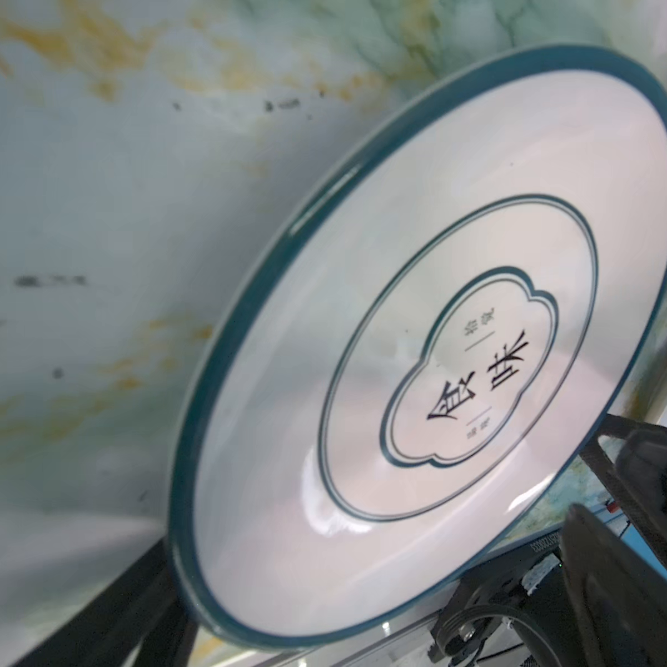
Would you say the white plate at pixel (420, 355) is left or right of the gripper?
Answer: right
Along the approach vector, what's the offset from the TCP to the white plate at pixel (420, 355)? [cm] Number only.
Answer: 3.0
